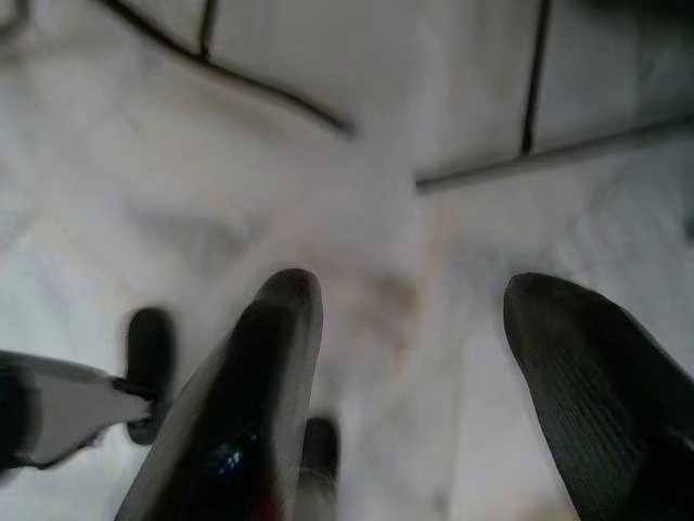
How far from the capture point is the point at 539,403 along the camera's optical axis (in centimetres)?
8.8

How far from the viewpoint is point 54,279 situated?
2.174 feet

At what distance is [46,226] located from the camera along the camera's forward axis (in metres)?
0.674

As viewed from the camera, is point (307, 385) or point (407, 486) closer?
point (307, 385)

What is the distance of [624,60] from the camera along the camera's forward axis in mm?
867

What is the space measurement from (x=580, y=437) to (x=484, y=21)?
936 millimetres

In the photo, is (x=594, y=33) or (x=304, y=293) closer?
(x=304, y=293)

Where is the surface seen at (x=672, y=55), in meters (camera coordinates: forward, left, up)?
(0.872, -0.638, 0.396)

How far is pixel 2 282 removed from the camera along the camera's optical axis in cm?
66.4

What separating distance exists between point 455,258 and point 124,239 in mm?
504

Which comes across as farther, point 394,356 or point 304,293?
point 394,356

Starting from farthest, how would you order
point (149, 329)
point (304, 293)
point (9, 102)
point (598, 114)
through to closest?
point (598, 114)
point (9, 102)
point (149, 329)
point (304, 293)

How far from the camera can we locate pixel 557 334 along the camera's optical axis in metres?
0.076

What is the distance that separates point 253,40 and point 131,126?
259mm

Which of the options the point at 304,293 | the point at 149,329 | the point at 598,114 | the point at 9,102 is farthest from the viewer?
the point at 598,114

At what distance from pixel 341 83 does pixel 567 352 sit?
0.760 metres

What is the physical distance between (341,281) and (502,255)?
0.812 feet

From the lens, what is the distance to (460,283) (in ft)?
2.175

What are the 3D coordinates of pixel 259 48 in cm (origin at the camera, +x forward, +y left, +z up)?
(77.3, 15.7, 36.6)

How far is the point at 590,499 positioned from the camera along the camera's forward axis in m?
0.068

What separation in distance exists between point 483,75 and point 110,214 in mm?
682

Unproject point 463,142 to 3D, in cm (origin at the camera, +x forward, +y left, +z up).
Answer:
(72.8, -18.9, 18.8)

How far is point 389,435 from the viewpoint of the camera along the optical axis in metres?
0.643
